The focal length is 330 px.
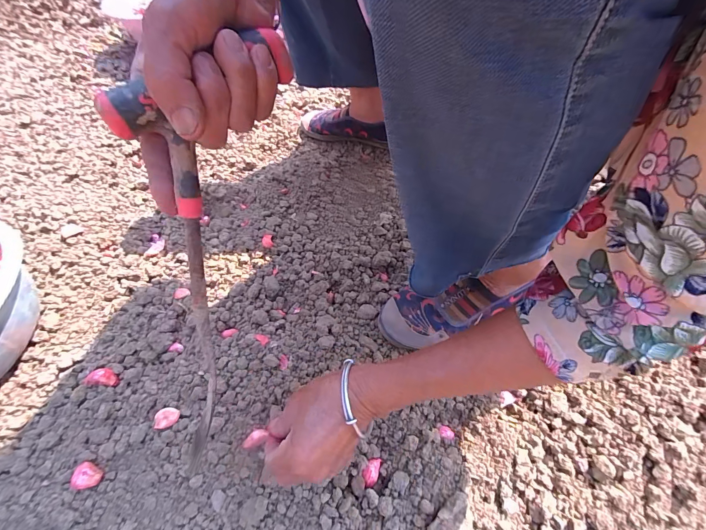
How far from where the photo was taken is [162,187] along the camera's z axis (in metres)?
0.220

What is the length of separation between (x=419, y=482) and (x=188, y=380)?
29.9cm

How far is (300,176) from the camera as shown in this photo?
24.62 inches

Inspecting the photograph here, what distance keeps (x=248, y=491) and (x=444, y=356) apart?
0.864 feet

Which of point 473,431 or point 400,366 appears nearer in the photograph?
point 400,366

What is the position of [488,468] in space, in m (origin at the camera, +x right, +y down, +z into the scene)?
(0.142, 0.212, 0.347)

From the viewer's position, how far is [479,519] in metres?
0.327

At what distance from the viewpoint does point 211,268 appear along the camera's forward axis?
521mm

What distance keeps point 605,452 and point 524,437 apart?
0.081 metres

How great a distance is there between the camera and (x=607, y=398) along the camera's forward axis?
1.234ft

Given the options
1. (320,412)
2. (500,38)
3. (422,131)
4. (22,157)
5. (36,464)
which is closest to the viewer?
(500,38)

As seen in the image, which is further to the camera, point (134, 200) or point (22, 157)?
point (22, 157)

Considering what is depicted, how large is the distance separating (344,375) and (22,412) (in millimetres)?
442

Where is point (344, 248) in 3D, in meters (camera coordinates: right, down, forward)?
(-0.014, -0.027, 0.528)

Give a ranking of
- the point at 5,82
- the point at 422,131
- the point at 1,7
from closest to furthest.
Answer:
the point at 422,131
the point at 5,82
the point at 1,7

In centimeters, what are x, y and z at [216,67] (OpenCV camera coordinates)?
(-8.0, -11.6, 19.5)

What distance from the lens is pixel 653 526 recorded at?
34.3 centimetres

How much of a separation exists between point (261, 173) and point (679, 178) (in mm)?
614

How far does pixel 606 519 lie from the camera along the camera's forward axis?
1.043 feet

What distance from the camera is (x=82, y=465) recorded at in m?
0.366

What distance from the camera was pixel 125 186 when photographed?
2.159 ft

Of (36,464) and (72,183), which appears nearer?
(36,464)

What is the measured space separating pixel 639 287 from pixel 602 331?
0.112 ft
